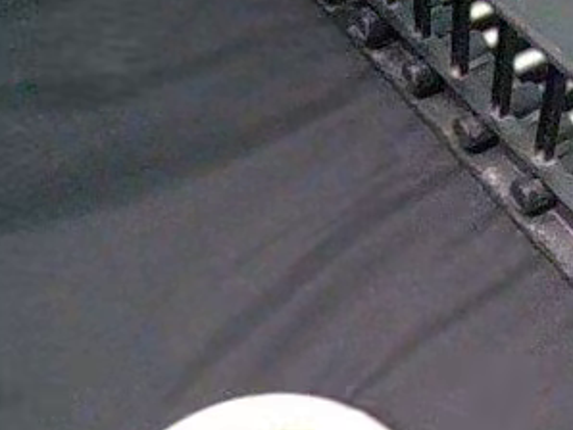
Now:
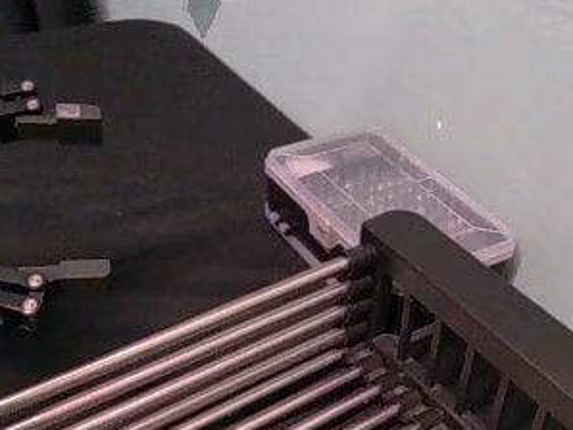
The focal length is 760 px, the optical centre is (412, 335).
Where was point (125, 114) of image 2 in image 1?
out of view
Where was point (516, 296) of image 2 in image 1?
out of view
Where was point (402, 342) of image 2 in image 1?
out of view
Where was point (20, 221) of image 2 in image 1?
out of view
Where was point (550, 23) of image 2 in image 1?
out of view
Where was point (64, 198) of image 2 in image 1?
out of view
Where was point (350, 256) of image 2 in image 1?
out of view
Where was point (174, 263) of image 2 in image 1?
out of view
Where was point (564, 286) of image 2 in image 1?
out of view
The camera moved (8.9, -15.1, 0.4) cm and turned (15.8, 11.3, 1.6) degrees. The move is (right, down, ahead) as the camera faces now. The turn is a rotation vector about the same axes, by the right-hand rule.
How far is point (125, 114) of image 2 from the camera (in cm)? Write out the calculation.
In image 1: out of view, so can't triangulate
Depth ≈ 61.5 cm
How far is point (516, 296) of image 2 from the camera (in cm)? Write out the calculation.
In image 1: out of view, so can't triangulate
Depth ≈ 34.5 cm
